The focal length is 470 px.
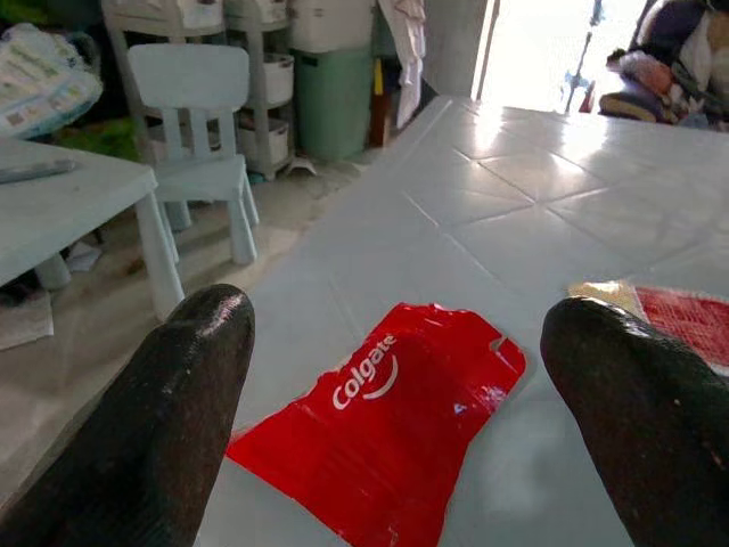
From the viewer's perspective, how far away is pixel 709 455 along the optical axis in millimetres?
62

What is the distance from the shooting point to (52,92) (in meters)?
1.329

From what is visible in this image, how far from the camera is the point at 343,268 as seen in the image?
0.311 m

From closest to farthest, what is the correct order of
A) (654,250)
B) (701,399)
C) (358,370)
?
(701,399), (358,370), (654,250)

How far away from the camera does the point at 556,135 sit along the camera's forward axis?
0.618m

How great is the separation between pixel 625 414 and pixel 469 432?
12.7 cm

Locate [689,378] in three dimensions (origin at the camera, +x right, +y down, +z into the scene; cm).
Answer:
(4.7, 1.5, 6.8)

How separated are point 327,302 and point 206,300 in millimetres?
189

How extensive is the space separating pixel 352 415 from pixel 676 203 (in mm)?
423

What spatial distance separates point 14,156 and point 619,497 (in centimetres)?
134.1

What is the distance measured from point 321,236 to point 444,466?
204mm

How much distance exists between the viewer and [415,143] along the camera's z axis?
54.2 cm

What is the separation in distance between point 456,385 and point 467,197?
10.10 inches

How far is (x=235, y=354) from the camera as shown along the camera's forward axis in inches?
3.52

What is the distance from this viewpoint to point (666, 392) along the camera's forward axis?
6.6cm

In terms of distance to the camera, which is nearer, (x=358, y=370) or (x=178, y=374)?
(x=178, y=374)

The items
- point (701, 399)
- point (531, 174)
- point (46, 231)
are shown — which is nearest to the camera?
point (701, 399)

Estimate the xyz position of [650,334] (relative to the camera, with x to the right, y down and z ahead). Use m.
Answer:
(0.048, 0.010, 0.079)

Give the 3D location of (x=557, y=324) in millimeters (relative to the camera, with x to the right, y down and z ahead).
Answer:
(41, 11, 100)

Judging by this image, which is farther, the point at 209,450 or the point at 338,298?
the point at 338,298

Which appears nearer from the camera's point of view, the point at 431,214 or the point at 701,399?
the point at 701,399

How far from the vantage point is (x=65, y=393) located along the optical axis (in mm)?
1080

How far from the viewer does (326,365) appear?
0.235 meters
